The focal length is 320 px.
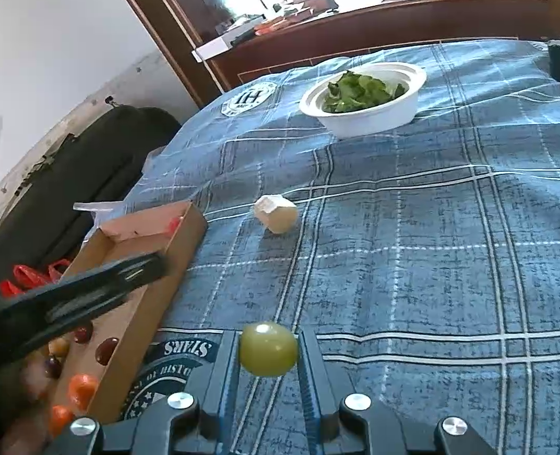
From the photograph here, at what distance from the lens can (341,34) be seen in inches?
28.76

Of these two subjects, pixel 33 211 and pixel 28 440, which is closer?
pixel 28 440

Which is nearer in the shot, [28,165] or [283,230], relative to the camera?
[283,230]

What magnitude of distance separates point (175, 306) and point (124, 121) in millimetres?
1182

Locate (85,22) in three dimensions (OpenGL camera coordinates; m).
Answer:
(-0.916, 1.036, -1.116)

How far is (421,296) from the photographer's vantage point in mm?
182

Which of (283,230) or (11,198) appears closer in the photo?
(283,230)

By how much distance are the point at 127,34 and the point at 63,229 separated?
1.038m

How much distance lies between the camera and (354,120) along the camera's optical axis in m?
0.301

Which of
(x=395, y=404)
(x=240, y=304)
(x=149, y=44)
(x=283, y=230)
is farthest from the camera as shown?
(x=149, y=44)

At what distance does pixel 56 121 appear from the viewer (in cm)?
113.9

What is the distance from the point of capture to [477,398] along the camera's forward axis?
12.4 centimetres

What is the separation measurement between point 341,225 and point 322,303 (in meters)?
0.073

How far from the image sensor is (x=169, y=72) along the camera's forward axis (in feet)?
4.854

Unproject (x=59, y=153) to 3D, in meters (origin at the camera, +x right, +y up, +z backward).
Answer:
(-0.920, 0.339, -1.102)

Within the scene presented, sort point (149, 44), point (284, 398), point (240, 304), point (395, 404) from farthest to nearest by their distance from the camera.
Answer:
point (149, 44)
point (240, 304)
point (284, 398)
point (395, 404)

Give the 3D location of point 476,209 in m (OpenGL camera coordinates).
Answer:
(0.148, 0.017, -0.210)

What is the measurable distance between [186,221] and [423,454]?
294mm

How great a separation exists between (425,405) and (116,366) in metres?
0.220

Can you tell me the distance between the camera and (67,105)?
3.806 ft

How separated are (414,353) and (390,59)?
48.9 centimetres

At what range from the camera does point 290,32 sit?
806mm

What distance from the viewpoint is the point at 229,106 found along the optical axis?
0.613 meters
